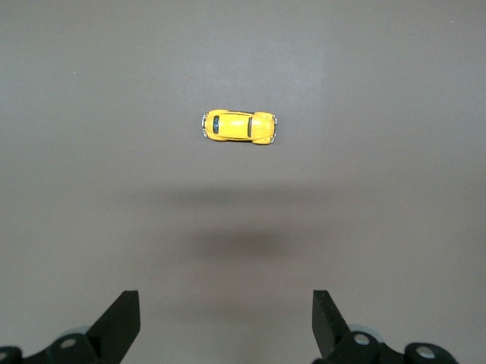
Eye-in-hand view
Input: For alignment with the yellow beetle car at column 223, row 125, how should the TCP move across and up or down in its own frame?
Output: 2.2 centimetres to the left / 12.6 centimetres up
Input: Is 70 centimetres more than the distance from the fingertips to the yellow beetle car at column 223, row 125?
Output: Yes
